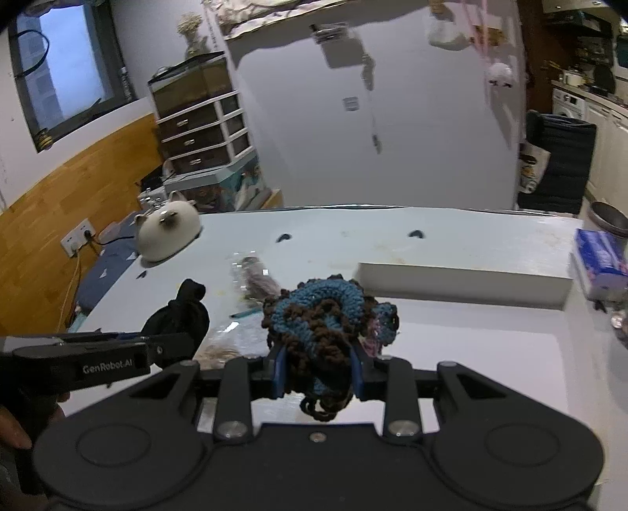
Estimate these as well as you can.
* **sensor-to-spot at 306,374 distance (metres):** 0.122
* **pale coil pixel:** no pale coil in view
